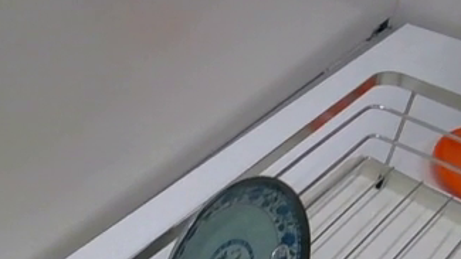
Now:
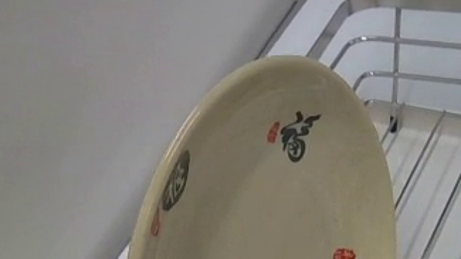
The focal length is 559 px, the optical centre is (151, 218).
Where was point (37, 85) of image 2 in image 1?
[129, 49]
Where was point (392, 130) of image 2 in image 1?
[377, 186]
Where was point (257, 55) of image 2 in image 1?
[280, 102]
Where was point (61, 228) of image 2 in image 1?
[97, 171]
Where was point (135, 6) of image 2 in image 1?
[215, 21]
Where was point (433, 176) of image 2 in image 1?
[397, 229]
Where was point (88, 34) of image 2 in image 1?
[177, 27]
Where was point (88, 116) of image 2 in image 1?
[151, 90]
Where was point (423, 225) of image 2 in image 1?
out of view
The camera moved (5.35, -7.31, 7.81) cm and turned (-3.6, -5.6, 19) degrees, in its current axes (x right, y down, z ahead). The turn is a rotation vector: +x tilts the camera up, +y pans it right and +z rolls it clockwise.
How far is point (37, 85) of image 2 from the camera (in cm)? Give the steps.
Match in image 1: (129, 49)
Lens distortion: small
With the camera's turn undone = (129, 49) rotated by (3.6, 5.6, -19) degrees = (122, 19)
Shift in x = 122 − 37 = 85 px
Pixels from centre = 122 − 151 = -29 px
Depth = (focal length × move right − pixels from centre × move ahead) ÷ shift = (559 × 5.35 − (-29) × 7.81) ÷ 85 = (2990.65 − (-226.49)) ÷ 85 = 3217.14 ÷ 85 = 37.8 cm
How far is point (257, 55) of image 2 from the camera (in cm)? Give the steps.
Match in image 1: (280, 102)
Lens distortion: small
With the camera's turn undone = (280, 102) rotated by (3.6, 5.6, -19) degrees = (288, 15)
Shift in y = 15 − 55 = -40 px
Pixels from centre = 15 − 218 = -203 px
Depth = (focal length × move down − pixels from centre × move ahead) ÷ shift = (559 × (-7.31) − (-203) × 7.81) ÷ (-40) = (-4086.29 − (-1585.43)) ÷ (-40) = -2500.86 ÷ (-40) = 62.5 cm
